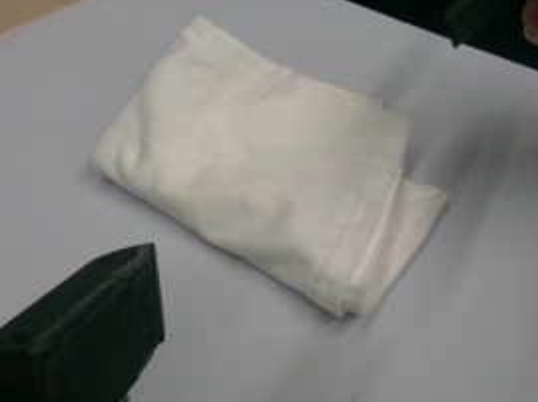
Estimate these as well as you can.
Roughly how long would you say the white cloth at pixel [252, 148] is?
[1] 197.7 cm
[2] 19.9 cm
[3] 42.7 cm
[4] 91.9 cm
[2]
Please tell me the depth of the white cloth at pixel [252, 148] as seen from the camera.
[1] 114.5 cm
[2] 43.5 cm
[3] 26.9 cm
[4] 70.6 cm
[3]
